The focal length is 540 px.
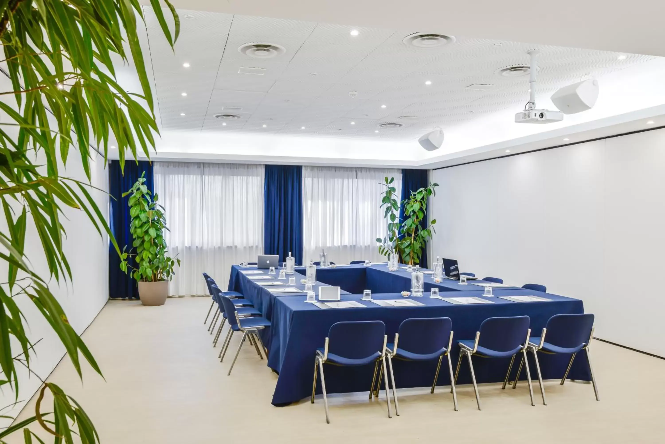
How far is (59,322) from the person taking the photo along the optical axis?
88cm

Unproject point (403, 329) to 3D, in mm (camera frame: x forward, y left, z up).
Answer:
(4297, -561, -857)

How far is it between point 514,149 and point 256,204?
205 inches

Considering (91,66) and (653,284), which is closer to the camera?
(91,66)

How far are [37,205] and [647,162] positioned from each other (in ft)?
22.8

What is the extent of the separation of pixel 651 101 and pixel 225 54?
473 cm

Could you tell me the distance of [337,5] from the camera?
3098mm

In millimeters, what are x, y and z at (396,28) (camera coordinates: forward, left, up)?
(3490, -414, 1248)

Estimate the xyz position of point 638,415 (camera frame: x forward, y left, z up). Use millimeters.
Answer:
(4289, -2429, -1531)

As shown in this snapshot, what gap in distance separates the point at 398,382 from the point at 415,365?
0.70ft

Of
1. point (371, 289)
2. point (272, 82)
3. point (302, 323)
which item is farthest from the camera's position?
point (371, 289)

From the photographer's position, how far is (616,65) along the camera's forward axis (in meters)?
5.63

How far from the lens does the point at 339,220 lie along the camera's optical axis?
11.6 m

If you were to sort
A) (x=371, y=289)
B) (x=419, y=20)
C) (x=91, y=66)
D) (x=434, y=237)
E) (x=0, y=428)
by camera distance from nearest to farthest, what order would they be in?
(x=91, y=66)
(x=0, y=428)
(x=419, y=20)
(x=371, y=289)
(x=434, y=237)

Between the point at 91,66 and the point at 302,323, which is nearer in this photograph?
the point at 91,66

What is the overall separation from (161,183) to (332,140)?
3.47 meters

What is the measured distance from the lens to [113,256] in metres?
10.3

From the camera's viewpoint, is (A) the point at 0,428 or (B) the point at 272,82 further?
(B) the point at 272,82

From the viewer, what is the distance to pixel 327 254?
11539mm

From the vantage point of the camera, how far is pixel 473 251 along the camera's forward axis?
10164 millimetres

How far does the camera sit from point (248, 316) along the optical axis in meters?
5.92

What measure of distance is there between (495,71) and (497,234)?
417 cm

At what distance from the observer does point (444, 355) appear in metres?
4.58
